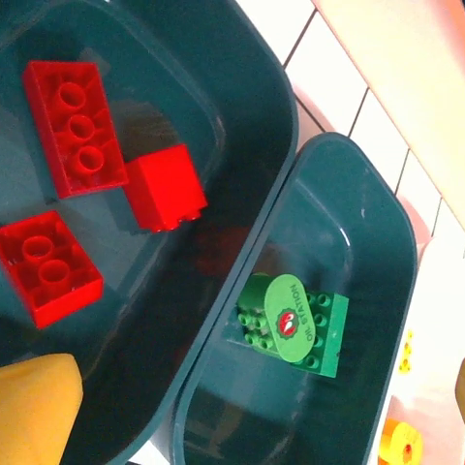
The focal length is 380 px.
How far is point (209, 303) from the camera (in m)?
0.190
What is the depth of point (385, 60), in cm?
38.3
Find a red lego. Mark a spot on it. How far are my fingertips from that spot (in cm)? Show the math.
Where the fingertips would meet: at (268, 374), depth ≈ 9.4 cm
Red lego: at (49, 270), depth ≈ 18.0 cm
Ahead = object depth - fingertip depth = 18.0 - 9.4 = 8.6 cm
Right of the fingertips ≈ -10.2 cm
Down from the fingertips ≈ -1.7 cm
Distance = sqrt(ahead^2 + right^2 + down^2) = sqrt(8.6^2 + (-10.2)^2 + (-1.7)^2) = 13.4 cm
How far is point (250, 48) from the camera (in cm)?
22.5
